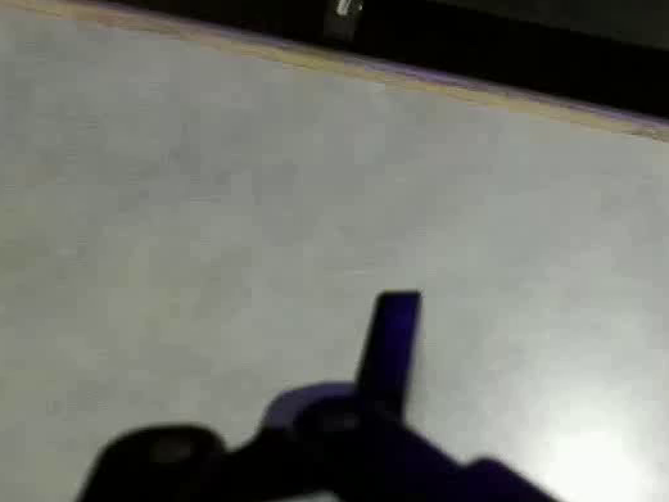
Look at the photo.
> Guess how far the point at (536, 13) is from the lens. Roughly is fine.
around 52 centimeters
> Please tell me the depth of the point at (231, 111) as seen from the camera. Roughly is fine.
around 54 centimeters
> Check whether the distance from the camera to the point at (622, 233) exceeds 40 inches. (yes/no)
no
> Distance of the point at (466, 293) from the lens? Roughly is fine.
around 55 centimeters
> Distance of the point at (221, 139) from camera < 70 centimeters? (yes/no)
yes
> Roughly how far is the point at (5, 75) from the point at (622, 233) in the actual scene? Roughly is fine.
around 35 centimeters
